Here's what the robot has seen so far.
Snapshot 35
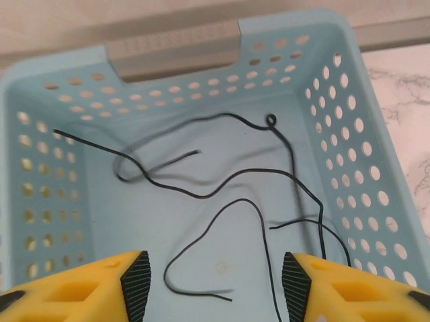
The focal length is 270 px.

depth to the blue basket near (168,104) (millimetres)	214
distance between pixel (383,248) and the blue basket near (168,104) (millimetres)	181
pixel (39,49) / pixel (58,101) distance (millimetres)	93
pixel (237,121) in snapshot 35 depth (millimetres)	227
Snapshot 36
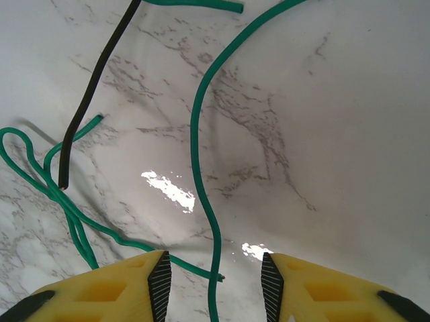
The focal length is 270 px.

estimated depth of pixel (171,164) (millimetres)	114
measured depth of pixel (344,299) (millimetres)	68
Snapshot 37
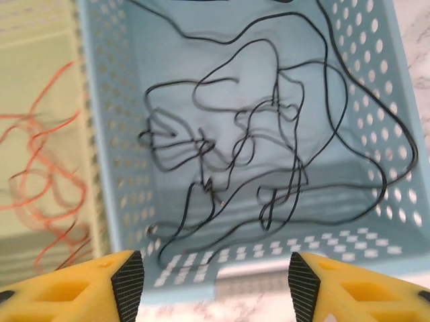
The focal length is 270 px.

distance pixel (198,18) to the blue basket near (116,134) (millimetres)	150
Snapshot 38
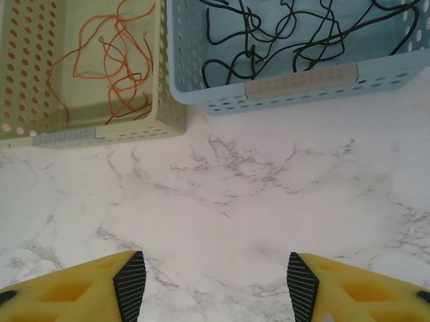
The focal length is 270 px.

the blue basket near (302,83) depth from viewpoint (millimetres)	192
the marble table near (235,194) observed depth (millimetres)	280
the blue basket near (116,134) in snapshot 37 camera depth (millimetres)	206
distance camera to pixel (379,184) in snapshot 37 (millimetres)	207
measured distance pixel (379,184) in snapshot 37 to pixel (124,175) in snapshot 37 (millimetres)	201
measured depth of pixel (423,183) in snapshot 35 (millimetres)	222
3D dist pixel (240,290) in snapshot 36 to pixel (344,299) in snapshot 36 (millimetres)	57
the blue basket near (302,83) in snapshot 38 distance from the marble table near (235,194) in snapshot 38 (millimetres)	133
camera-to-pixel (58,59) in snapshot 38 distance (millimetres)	372
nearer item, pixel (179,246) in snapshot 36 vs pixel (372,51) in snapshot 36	pixel (372,51) in snapshot 36
